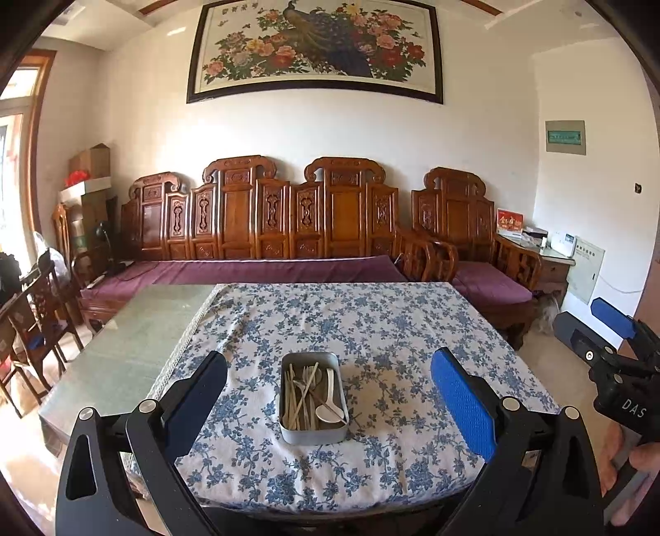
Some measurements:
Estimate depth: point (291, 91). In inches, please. 51.8 inches.
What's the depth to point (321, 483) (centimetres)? 31.5 centimetres.
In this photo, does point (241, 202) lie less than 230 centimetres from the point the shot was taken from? Yes.
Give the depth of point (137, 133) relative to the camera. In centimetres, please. 129.7 centimetres.
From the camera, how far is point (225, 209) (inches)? 60.4 inches.
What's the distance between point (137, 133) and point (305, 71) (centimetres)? 136.1 centimetres.
